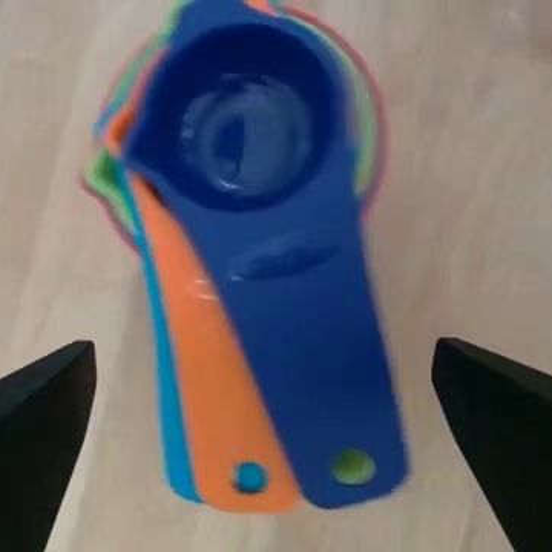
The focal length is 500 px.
**Question:** Does a band rising from the image's bottom edge touch the flat handles near (266, 385) before it touches the measuring cups near (243, 138)?
A. yes
B. no
**Answer:** A

**Question:** If you pan a magnifier downward starting at the photo's top edge, which of the flat handles near (266, 385) or the measuring cups near (243, 138) does it pass over first?
A. the flat handles
B. the measuring cups
**Answer:** B

